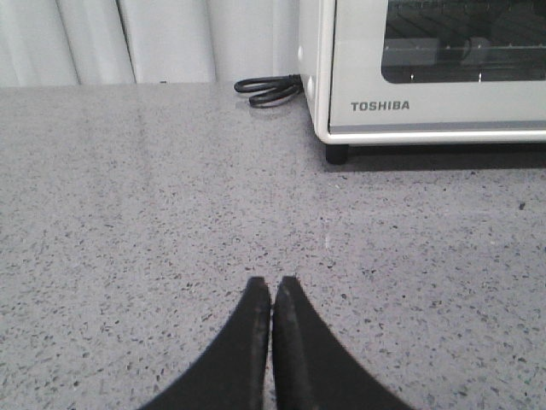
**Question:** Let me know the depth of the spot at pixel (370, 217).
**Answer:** roughly 27.0 cm

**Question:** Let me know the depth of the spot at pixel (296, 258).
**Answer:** roughly 23.6 cm

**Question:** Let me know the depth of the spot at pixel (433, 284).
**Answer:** roughly 21.4 cm

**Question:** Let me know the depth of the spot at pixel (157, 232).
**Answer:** roughly 26.2 cm

